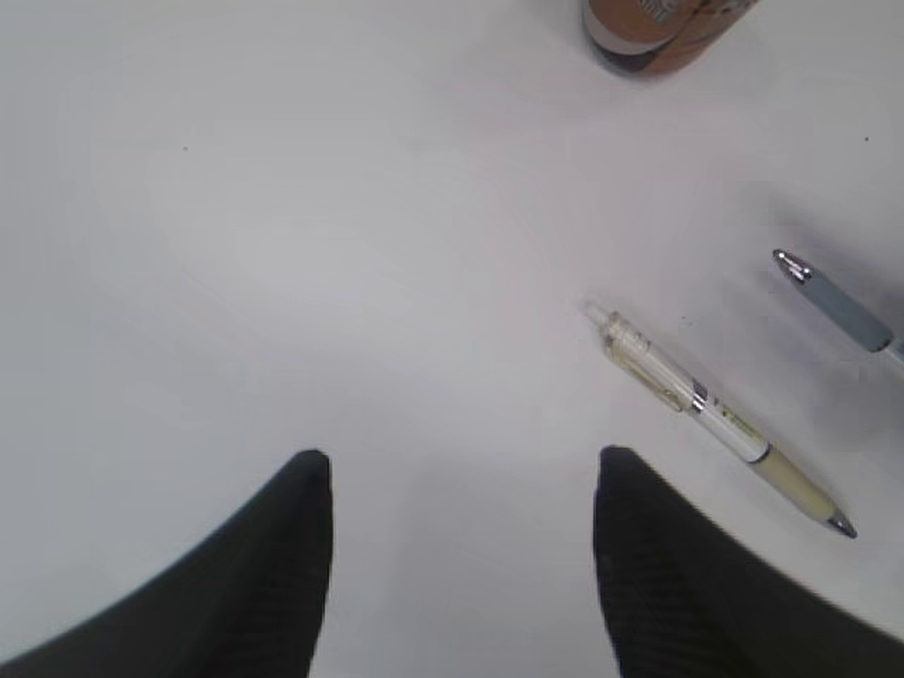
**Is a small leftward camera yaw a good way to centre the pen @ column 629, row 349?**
No.

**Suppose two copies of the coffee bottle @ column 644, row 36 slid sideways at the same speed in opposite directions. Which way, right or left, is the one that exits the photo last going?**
Left.

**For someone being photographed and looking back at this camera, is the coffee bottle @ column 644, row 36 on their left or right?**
Left.

